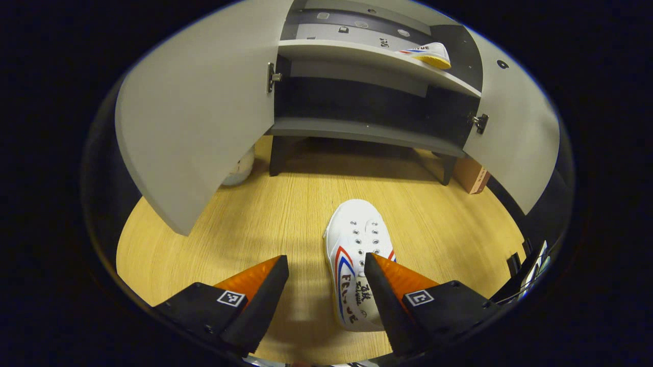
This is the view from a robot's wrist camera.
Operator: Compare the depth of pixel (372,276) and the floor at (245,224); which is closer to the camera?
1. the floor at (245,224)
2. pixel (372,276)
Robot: 2
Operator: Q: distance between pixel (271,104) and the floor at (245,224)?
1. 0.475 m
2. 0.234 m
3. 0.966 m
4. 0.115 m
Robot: 2
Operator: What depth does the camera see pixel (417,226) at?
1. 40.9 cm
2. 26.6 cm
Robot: 2
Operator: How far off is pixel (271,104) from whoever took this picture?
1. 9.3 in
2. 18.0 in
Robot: 1
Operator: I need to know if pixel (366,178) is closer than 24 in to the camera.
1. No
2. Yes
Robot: 2
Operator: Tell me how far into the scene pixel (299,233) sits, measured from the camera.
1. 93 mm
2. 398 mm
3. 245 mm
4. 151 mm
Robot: 3
